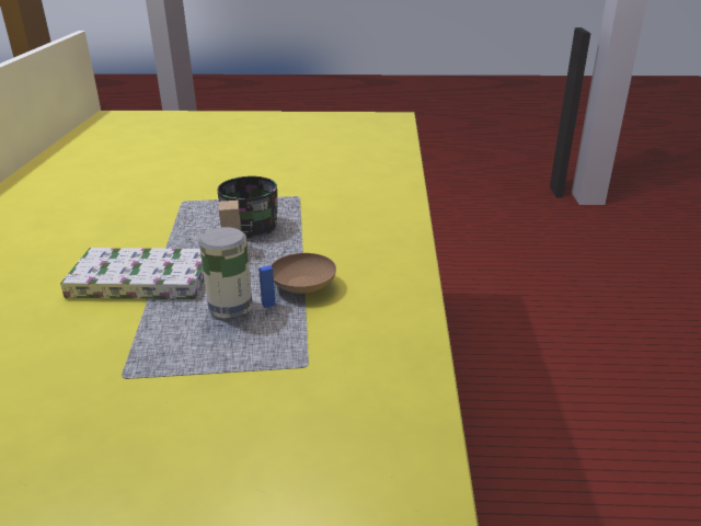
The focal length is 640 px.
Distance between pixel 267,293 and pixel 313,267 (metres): 0.12m
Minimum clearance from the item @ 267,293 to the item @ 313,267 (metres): 0.01m
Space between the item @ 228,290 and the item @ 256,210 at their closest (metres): 0.19m
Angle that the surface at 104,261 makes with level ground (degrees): 0 degrees
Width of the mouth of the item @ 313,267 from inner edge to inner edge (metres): 0.10m
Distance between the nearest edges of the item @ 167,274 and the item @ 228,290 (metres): 0.03m
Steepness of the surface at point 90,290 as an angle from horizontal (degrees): 90 degrees
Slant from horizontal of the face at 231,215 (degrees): 88 degrees
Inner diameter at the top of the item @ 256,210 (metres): 0.10m
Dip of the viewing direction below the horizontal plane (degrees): 29 degrees
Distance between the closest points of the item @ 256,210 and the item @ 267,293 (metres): 0.21m
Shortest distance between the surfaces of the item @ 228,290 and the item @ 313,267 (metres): 0.04m
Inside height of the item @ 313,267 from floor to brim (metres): 0.03m
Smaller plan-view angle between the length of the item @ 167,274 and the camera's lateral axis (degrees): 2 degrees
